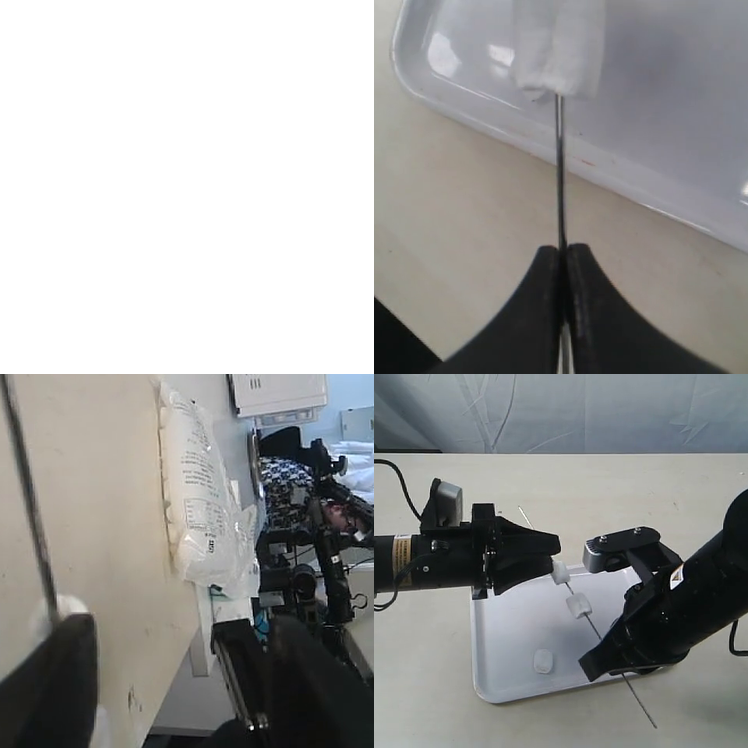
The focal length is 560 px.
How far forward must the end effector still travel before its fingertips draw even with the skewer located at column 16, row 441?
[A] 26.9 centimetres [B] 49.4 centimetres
[A]
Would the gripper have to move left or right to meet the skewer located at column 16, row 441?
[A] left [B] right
[A]
